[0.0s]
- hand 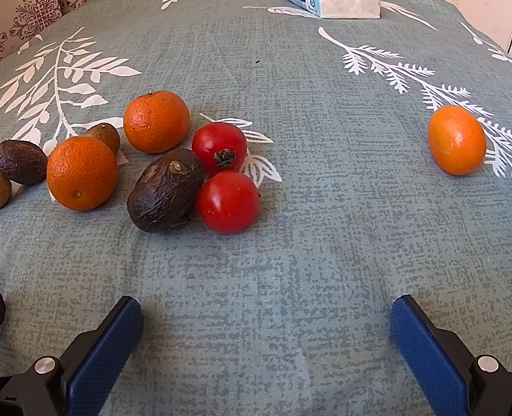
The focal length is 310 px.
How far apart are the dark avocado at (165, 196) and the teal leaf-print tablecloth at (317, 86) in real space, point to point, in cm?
15.1 cm
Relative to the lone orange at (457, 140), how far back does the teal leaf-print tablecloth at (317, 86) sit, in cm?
7.6 cm
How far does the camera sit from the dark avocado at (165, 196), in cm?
12.2 cm
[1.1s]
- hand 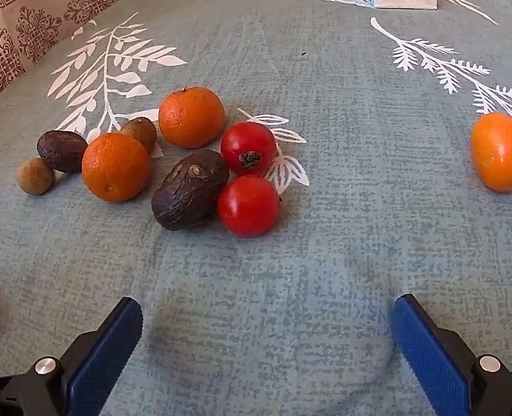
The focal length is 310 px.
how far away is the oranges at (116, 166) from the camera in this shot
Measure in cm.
14.5 cm
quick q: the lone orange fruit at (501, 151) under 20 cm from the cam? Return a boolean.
True
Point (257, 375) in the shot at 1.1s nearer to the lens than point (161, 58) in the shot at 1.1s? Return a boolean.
True
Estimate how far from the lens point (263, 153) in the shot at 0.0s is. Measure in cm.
16.9 cm
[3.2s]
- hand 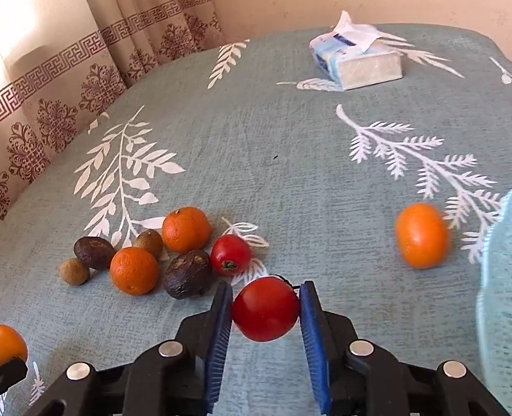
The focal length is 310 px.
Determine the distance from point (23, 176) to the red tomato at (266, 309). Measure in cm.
56.8 cm
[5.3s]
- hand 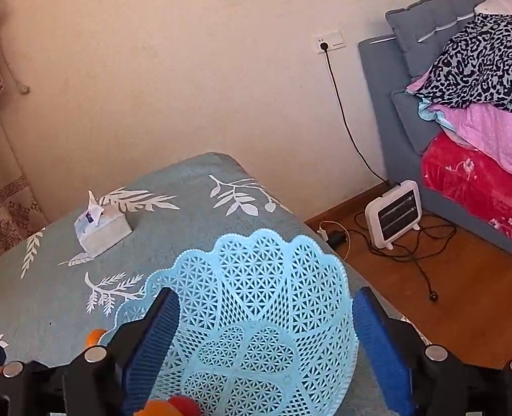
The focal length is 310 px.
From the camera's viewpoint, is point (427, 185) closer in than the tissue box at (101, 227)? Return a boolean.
False
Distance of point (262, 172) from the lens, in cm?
145.1 cm
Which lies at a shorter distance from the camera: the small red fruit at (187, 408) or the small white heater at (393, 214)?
The small red fruit
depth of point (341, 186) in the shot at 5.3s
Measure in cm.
161.9 cm
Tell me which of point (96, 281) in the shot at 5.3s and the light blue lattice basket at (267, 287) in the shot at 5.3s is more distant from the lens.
Point (96, 281) in the shot at 5.3s
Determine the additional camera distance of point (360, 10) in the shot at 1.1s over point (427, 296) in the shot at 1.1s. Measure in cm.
17.0 cm
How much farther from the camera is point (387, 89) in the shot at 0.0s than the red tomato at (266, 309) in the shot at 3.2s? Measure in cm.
10.1 cm
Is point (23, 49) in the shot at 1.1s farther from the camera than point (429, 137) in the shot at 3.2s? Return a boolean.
True
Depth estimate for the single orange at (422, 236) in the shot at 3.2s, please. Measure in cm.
16.5 cm
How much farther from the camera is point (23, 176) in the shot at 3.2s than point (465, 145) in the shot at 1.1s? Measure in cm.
30.7 cm
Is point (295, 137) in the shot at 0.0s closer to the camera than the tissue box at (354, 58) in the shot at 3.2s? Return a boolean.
True
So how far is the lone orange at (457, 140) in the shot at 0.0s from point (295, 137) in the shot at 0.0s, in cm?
9.4 cm
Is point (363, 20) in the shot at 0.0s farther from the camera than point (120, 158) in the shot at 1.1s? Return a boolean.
True
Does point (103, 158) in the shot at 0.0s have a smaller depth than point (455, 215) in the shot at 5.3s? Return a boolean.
True
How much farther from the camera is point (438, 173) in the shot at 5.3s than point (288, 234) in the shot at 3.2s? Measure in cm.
96.8 cm
